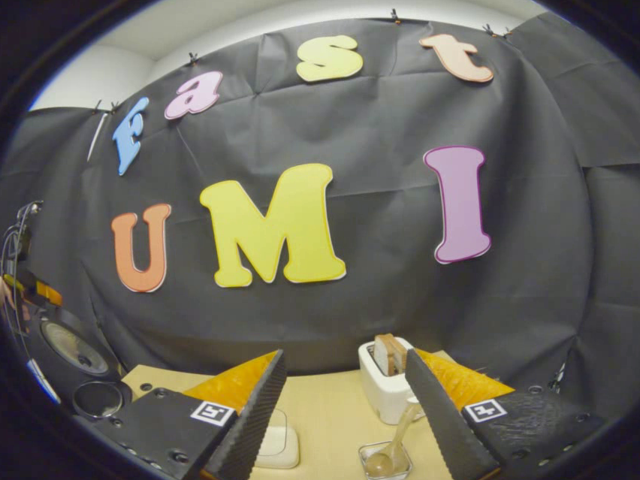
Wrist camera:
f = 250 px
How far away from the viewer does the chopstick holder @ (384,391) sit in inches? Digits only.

14

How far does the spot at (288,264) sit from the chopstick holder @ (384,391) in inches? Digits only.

15

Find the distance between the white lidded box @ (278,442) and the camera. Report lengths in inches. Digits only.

14

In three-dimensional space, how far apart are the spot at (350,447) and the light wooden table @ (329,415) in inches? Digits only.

5

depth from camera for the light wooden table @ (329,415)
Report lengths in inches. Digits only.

18

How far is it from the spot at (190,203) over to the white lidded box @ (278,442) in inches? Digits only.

29

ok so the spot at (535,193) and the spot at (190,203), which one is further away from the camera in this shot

spot at (190,203)

